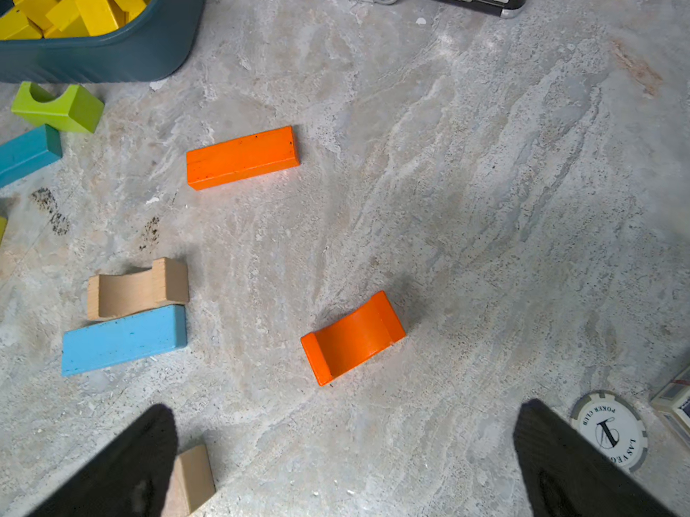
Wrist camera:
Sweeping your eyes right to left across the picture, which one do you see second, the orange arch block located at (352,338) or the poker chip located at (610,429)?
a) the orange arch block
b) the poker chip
a
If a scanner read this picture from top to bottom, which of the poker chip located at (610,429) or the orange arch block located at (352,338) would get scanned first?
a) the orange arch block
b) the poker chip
a
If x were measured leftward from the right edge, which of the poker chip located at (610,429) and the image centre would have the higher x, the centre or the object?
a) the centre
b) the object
a
